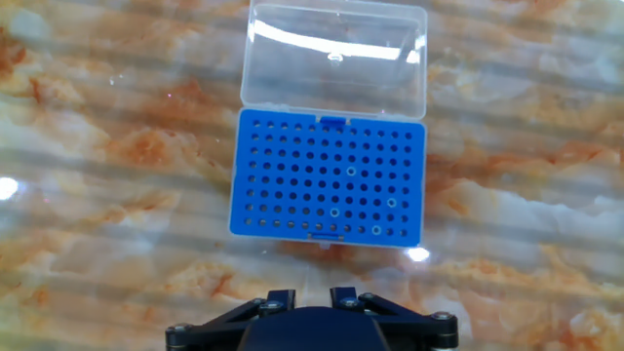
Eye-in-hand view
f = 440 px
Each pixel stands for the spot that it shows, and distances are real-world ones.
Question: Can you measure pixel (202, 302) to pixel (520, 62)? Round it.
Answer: 29 centimeters

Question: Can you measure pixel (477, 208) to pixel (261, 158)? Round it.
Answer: 16 centimeters

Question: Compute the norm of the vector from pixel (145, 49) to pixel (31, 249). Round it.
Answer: 16 centimeters

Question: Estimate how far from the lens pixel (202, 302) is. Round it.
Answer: 30 centimeters

